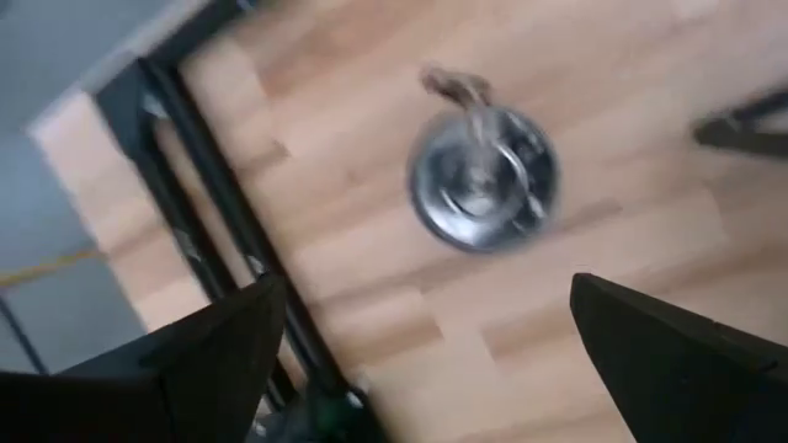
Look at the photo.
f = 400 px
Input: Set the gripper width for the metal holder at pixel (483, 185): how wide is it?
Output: 2.7 in
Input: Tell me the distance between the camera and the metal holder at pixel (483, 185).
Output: 7.9 in
